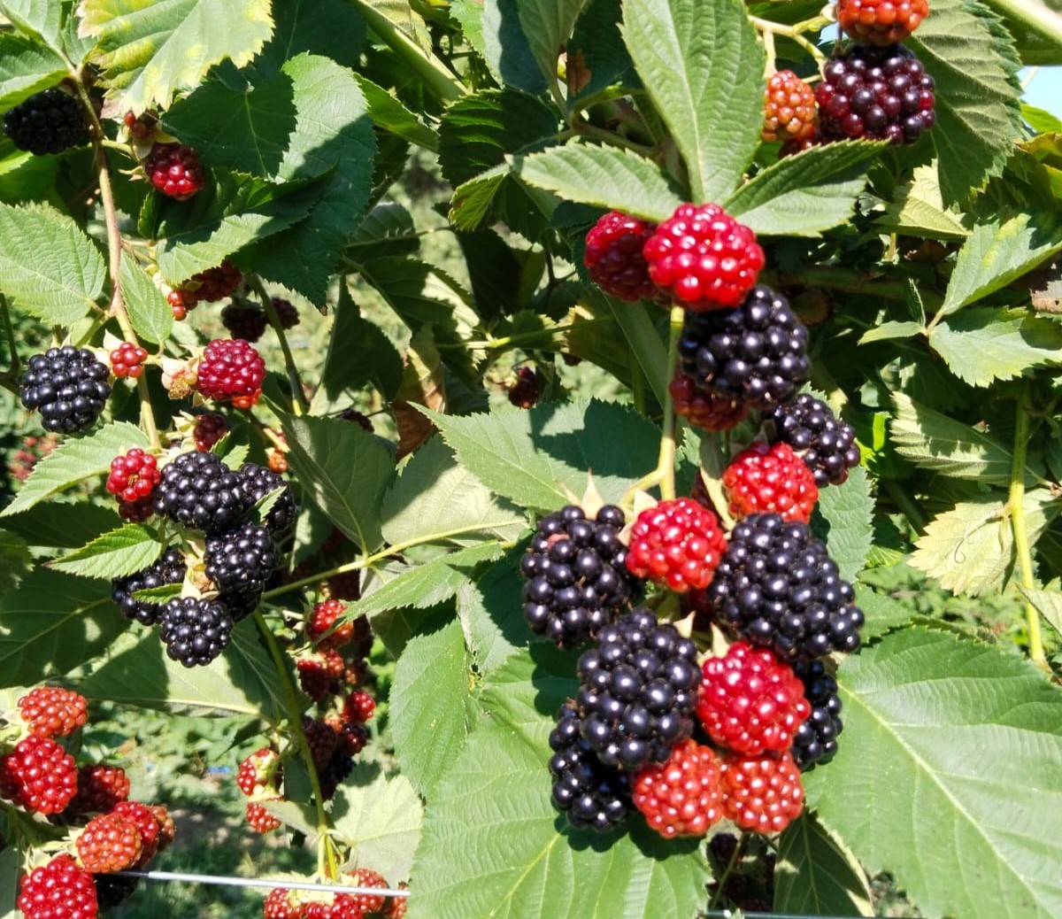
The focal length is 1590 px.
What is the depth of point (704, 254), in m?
0.28
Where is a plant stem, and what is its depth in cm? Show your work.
Pixel: (1021, 527)
Opposite edges: (1021, 384), (1036, 665)
Size in the image = √((1036 − 1021)² + (665 − 384)²) = 281 px
Real size ≈ 7.1 cm
Depth = focal length × real size ÷ size in the image = 1590 × 7.1 ÷ 281 = 40.2 cm
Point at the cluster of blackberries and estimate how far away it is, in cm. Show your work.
Pixel: (222, 557)
Opposite edges: (173, 659), (245, 463)
Size in the image = √((245 − 173)² + (659 − 463)²) = 209 px
Real size ≈ 5.0 cm
Depth = focal length × real size ÷ size in the image = 1590 × 5.0 ÷ 209 = 38.0 cm
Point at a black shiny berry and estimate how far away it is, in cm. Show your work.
Pixel: (784, 590)
Opposite edges: (729, 540), (850, 652)
Size in the image = √((850 − 729)² + (652 − 540)²) = 165 px
Real size ≈ 2.9 cm
Depth = focal length × real size ÷ size in the image = 1590 × 2.9 ÷ 165 = 27.9 cm
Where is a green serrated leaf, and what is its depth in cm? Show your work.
Pixel: (553, 448)
Opposite edges: (445, 440), (655, 451)
Size in the image = √((655 − 445)² + (451 − 440)²) = 210 px
Real size ≈ 4.6 cm
Depth = focal length × real size ÷ size in the image = 1590 × 4.6 ÷ 210 = 34.8 cm
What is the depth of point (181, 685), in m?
0.47
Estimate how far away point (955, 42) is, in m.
0.34
